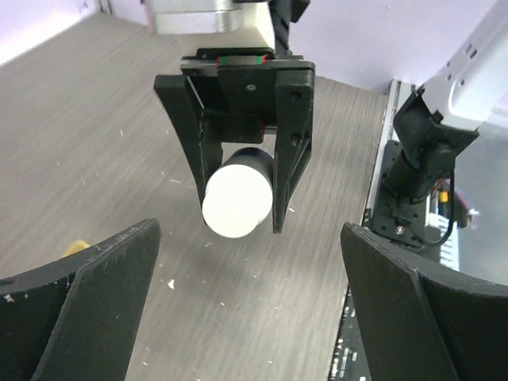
What is the distance between the camera and the cap at (236, 202)?
1: 29.2cm 2: 20.2cm
2
Looking at the cap at (236, 202), how wide is it?
1: 10.7cm 2: 5.1cm
2
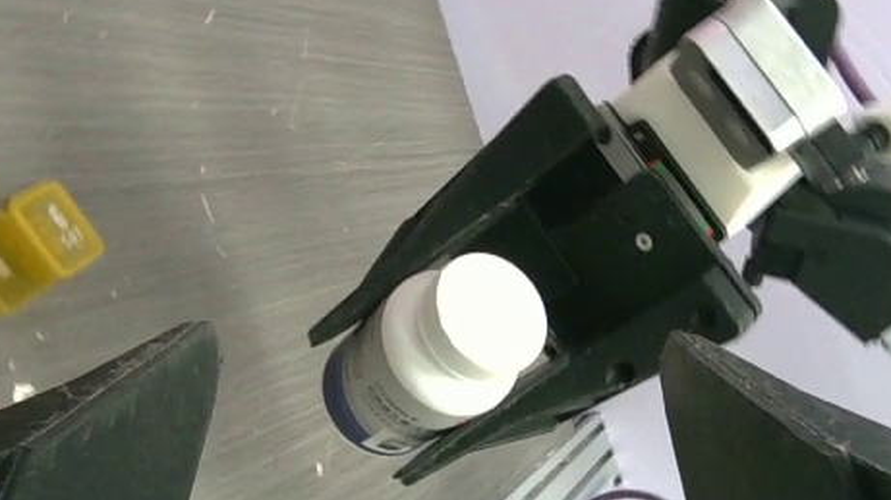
What is the distance between the camera and the bottle at (445, 358)?
1: 22.1cm 2: 196.4cm 3: 94.8cm 4: 45.7cm
1
Looking at the bottle at (445, 358), how wide is it?
1: 4.7cm 2: 7.3cm
1
